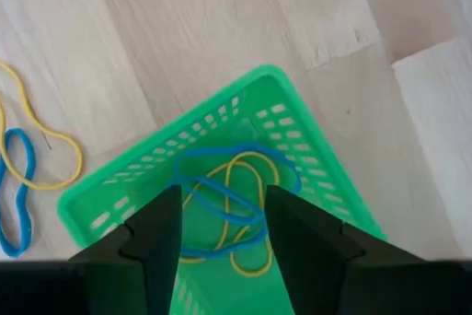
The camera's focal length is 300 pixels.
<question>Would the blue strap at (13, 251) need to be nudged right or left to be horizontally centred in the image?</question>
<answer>right</answer>
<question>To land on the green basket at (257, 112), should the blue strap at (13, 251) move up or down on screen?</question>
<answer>up</answer>
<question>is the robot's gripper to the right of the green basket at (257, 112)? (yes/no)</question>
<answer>No</answer>
